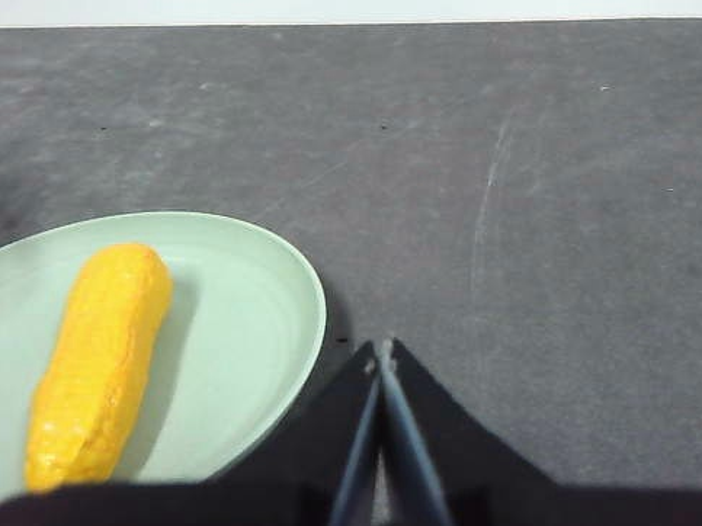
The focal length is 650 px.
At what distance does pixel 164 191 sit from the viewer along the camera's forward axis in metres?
0.445

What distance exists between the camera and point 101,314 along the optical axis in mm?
280

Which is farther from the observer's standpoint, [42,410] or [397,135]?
[397,135]

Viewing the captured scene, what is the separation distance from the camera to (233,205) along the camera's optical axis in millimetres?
424

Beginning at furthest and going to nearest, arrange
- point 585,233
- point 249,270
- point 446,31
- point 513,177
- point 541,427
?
point 446,31, point 513,177, point 585,233, point 249,270, point 541,427

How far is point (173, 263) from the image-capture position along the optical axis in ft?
1.184

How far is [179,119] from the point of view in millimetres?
543

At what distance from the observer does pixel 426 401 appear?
102 mm

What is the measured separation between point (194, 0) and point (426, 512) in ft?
2.535

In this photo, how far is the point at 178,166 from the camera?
18.62 inches

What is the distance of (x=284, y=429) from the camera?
0.094 meters

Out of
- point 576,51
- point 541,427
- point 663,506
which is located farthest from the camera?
point 576,51

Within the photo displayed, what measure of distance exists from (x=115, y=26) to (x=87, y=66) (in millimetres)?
143

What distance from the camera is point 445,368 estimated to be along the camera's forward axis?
0.971 feet

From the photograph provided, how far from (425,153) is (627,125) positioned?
0.523ft

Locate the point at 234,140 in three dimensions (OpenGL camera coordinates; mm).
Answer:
(-89, 95, -505)

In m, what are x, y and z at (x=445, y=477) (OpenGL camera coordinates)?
(0.012, -0.026, -0.081)

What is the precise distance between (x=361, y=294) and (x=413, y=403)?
242 mm

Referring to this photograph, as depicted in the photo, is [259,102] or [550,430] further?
[259,102]

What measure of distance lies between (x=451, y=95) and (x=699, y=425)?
368 mm

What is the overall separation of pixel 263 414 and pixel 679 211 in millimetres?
276

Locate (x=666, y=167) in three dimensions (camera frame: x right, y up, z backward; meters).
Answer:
(0.212, 0.064, -0.430)

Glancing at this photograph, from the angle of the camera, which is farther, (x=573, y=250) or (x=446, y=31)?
(x=446, y=31)
